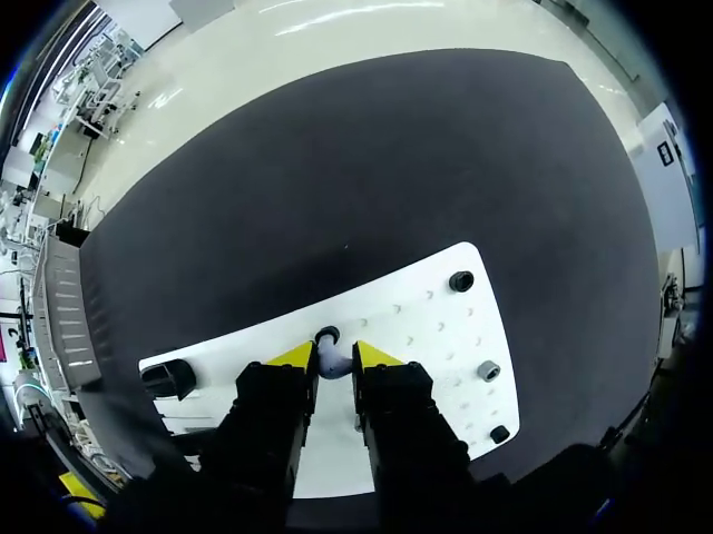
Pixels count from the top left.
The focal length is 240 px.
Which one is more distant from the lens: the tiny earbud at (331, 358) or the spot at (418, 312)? the spot at (418, 312)
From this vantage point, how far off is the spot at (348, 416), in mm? 123 millimetres
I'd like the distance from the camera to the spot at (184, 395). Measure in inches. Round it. 4 inches
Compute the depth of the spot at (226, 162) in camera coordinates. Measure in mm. 161 millimetres
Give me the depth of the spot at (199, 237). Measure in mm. 156 millimetres
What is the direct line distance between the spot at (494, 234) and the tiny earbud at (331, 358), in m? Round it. 0.12 metres
